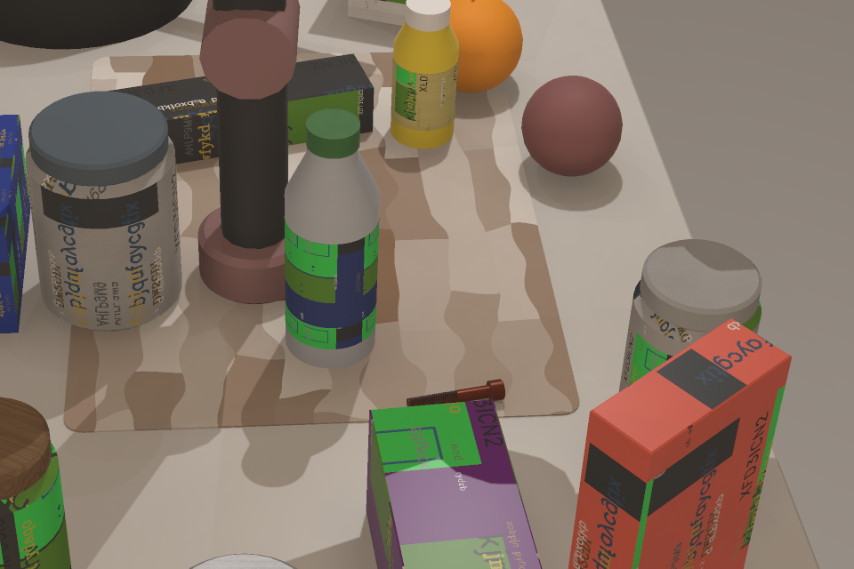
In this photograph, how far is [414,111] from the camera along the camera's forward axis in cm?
123.2

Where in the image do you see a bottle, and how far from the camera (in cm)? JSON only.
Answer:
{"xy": [424, 76], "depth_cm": 121.3}

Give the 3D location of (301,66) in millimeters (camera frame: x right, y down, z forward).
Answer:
(-88, -152, 1256)

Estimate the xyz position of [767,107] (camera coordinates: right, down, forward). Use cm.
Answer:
(54.1, -28.2, 286.3)

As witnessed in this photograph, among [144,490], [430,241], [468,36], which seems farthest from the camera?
[468,36]

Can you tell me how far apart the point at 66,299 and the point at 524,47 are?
451mm

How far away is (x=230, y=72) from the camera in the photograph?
1008 millimetres

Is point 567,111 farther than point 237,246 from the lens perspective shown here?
Yes

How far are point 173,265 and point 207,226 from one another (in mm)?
42

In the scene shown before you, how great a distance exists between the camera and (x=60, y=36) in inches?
52.12

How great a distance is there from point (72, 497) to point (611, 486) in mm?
328

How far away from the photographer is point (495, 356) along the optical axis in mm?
1084

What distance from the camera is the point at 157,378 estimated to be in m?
1.057

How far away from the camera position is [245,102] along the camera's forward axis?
1.032 m

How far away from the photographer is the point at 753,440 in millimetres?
844

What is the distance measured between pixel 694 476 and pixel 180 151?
20.64 inches

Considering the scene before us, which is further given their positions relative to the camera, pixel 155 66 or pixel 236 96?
pixel 155 66

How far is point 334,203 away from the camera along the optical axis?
0.998 metres
